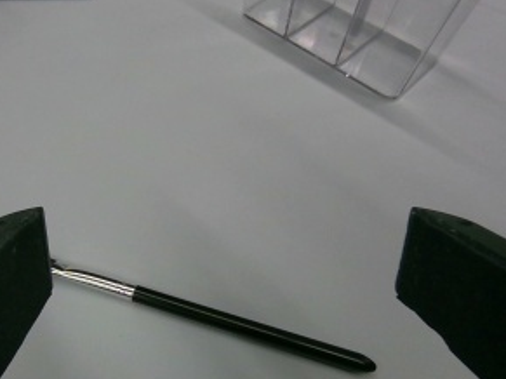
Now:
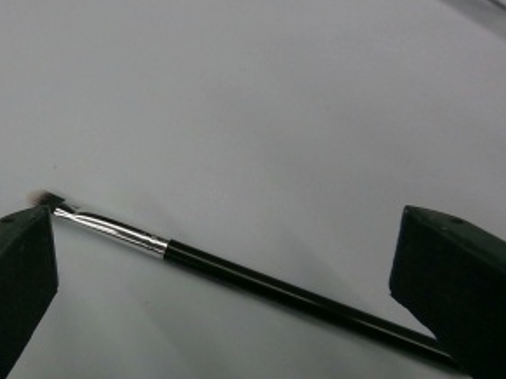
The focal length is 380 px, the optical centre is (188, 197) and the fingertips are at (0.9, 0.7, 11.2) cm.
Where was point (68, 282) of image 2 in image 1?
[54, 322]
